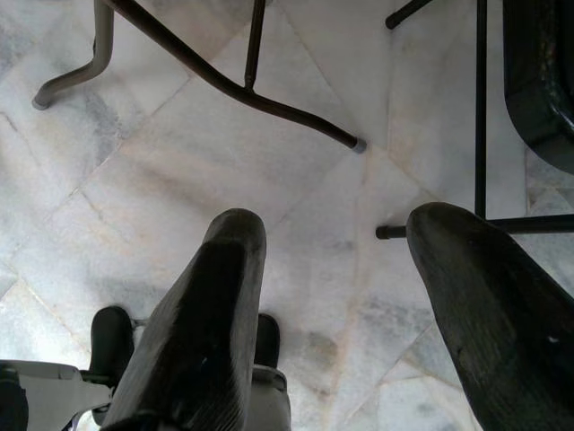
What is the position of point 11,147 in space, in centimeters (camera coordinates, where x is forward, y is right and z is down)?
(66.8, -51.3, -11.9)

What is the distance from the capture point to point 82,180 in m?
0.65

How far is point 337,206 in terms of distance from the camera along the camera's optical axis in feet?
2.09

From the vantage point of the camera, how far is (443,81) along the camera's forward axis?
661 mm

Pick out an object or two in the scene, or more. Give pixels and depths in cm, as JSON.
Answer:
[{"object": "pale tiled floor", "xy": [179, 162], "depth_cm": 65.2}]

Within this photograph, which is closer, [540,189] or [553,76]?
[553,76]

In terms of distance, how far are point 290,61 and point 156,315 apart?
2.221 feet

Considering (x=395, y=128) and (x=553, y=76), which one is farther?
(x=395, y=128)

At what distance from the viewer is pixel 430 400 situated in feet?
1.95

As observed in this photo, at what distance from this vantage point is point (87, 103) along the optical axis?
674 millimetres

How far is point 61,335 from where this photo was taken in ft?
2.03

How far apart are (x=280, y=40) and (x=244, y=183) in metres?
0.28

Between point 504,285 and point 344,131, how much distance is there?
58.9 centimetres

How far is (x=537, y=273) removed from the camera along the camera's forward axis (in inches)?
2.58

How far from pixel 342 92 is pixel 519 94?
42.7cm

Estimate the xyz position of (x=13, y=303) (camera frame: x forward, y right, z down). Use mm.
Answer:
(631, -481, 161)

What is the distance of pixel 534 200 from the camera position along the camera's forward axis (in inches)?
24.71
